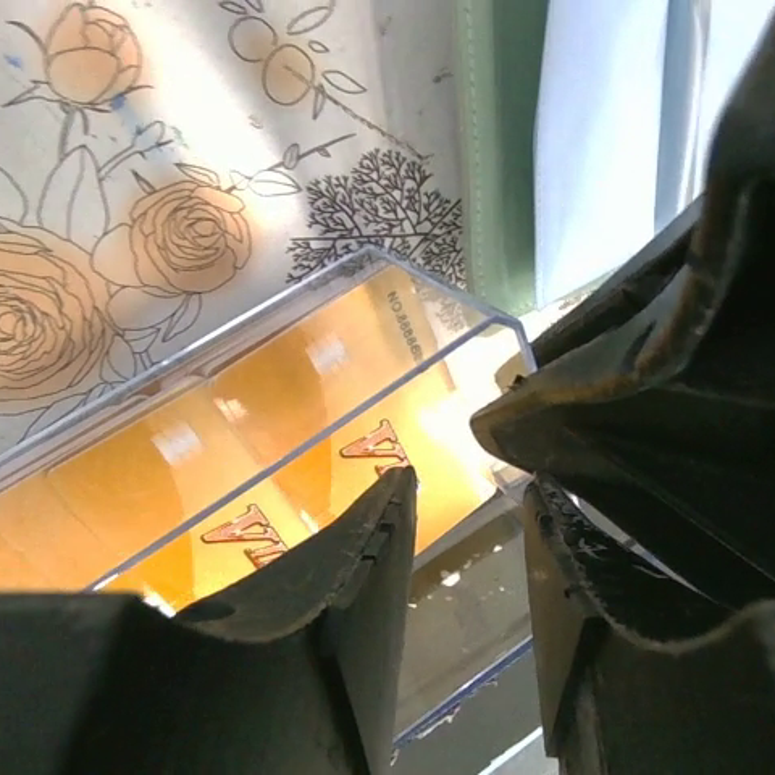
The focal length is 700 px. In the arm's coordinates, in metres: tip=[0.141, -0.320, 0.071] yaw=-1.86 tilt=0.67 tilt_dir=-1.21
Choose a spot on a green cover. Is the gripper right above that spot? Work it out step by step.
Green cover: pixel (490, 81)
Spot straight below the gripper: (351, 374)
Gap right in the image ≈ 0.033 m
Gap up in the image ≈ 0.075 m
Image right, in the arm's axes = (cos(yaw), sin(yaw)) = (cos(-1.86), sin(-1.86)) = (-0.285, -0.958)
Image up, in the arm's axes = (-sin(yaw), cos(yaw)) = (0.958, -0.285)
Move = gap right · image right + gap up · image up = 0.033 · (-0.285, -0.958) + 0.075 · (0.958, -0.285) = (0.062, -0.053) m
Goal = tip + move = (0.141, -0.320) + (0.062, -0.053) = (0.203, -0.373) m
Distance to move = √(0.062² + (-0.053)²) = 0.082 m
Lined up (within 0.02 m)? 0.082 ≥ 0.02, so no
